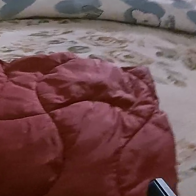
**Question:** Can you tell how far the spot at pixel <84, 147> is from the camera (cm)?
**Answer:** 20.7cm.

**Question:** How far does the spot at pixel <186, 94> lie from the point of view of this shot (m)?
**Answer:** 0.461m.

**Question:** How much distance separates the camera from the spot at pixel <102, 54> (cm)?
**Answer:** 59.3cm.

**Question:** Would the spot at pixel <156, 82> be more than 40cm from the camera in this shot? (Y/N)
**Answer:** Y.

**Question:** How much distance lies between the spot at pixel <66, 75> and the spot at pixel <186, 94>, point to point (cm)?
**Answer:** 31.7cm.

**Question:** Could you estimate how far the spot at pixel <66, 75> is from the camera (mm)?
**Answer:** 294mm.

